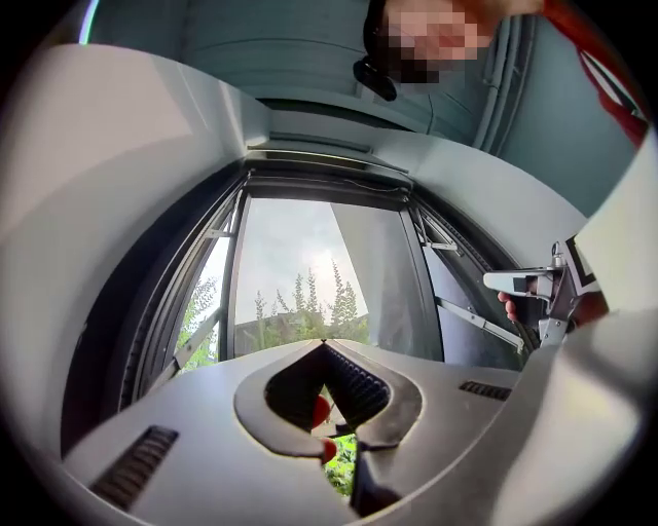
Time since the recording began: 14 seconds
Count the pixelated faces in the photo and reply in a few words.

One pixelated face

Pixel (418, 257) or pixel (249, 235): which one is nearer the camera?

pixel (249, 235)

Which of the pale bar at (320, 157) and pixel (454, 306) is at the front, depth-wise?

pixel (454, 306)

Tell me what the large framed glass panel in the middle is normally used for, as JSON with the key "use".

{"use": "letting in daylight and fresh air"}

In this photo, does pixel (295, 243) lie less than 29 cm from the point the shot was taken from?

no

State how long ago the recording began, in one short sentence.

The recording began 14 seconds ago.

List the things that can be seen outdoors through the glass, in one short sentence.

Green leafy treetops and a cloudy sky can be seen outdoors.

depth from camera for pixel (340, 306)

45.5 cm

